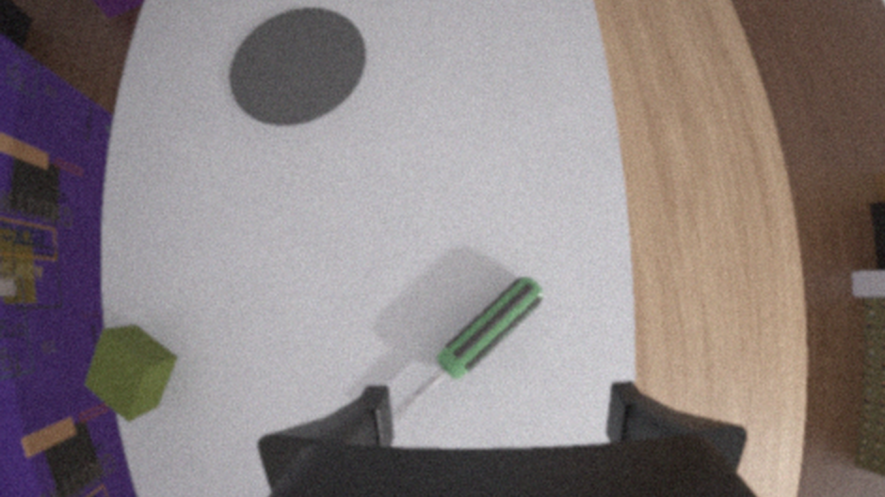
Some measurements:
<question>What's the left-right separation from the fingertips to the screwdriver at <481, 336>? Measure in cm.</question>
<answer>Close to 0.8 cm left.</answer>
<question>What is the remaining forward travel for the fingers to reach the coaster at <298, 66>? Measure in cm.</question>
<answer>Something like 13.6 cm.</answer>
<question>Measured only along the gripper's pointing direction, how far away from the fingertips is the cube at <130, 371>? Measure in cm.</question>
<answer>The cube at <130, 371> is 3.9 cm ahead.</answer>
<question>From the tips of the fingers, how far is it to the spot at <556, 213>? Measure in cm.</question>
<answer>Approximately 17.7 cm.</answer>
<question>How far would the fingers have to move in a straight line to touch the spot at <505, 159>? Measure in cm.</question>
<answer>approx 18.8 cm</answer>
